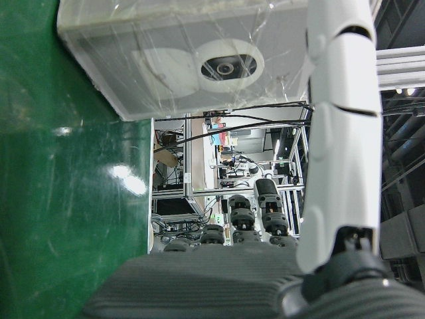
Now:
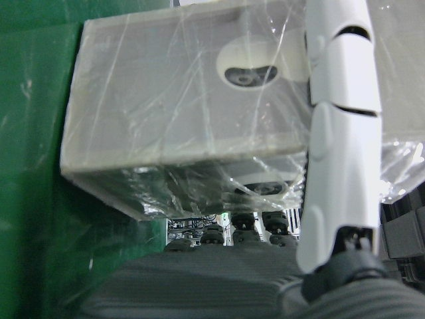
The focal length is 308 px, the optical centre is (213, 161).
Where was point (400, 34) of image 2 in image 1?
hidden
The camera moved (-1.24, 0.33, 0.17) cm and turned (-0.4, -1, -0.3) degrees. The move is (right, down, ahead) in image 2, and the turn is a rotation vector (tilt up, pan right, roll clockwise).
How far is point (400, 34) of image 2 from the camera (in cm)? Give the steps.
Same point in image 1: hidden, so can't triangulate
Depth by eye ≈ 10.0 cm
